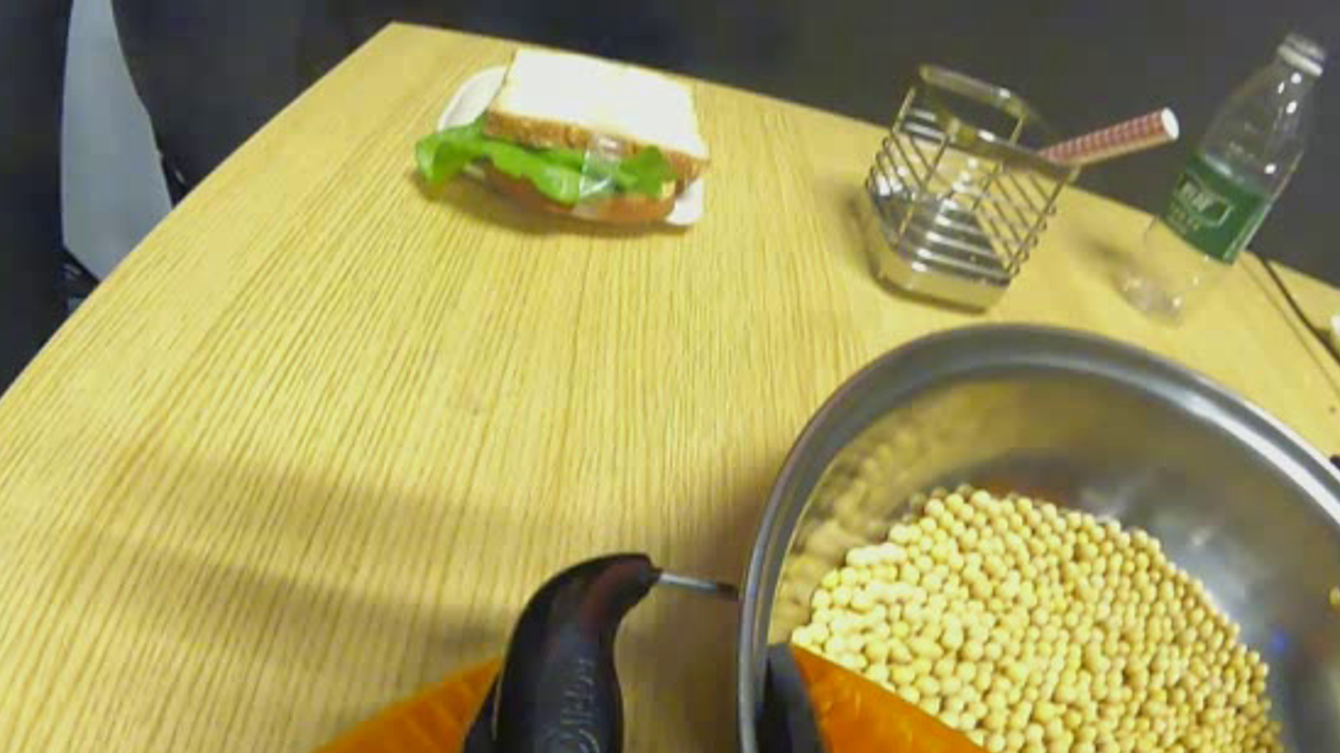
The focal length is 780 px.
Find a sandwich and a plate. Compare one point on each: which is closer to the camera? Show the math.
Sandwich: pixel (578, 143), depth ≈ 34.6 cm
Plate: pixel (688, 209), depth ≈ 38.4 cm
Comparison: 34.6 < 38.4
Answer: sandwich
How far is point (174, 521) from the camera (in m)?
0.193
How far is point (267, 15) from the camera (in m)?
0.620
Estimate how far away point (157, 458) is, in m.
0.207
